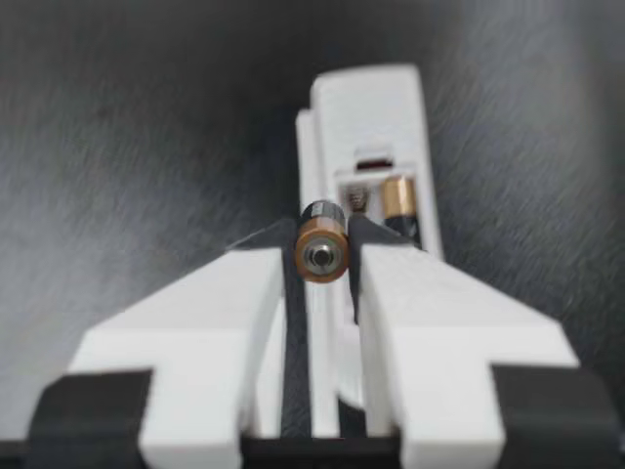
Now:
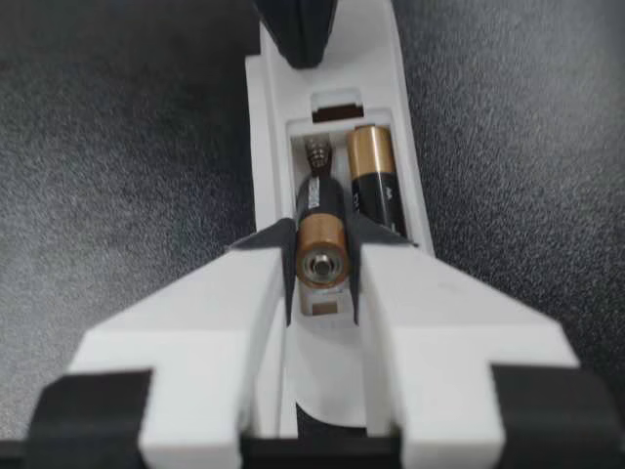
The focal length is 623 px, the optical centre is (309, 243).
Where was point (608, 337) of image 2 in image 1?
[580, 344]
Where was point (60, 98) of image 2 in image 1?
[145, 143]
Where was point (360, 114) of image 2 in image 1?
[391, 167]
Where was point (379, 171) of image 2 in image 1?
[404, 212]
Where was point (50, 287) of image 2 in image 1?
[142, 295]
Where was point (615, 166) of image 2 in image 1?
[590, 210]
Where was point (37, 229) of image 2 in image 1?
[131, 249]
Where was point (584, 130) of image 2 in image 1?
[566, 180]
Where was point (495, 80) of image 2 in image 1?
[496, 138]
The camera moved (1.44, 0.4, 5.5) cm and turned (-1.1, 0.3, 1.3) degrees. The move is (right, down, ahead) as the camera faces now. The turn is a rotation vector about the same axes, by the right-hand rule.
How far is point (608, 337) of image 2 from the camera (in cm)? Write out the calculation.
In image 1: (580, 344)
Lens distortion: small
Corrected for the turn = (580, 344) rotated by (1.1, -0.3, -1.3) degrees = (577, 325)
Shift in x = 577 - 608 = -31 px
Pixels from centre = 577 - 309 = 268 px
Depth = (focal length · move right - pixels from centre · move ahead) / shift = (623 · 1.44 - 268 · 5.5) / (-31) = (897.12 - 1474) / (-31) = -576.88 / (-31) = 18.6 cm
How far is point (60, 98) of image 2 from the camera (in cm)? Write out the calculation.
In image 1: (145, 143)
Lens distortion: small
Corrected for the turn = (145, 143) rotated by (1.1, -0.3, -1.3) degrees = (139, 134)
Shift in x = 139 - 60 = 79 px
Pixels from centre = 139 - 309 = -170 px
Depth = (focal length · move right - pixels from centre · move ahead) / shift = (623 · 1.44 - (-170) · 5.5) / 79 = (897.12 - (-935)) / 79 = 1832.12 / 79 = 23.2 cm
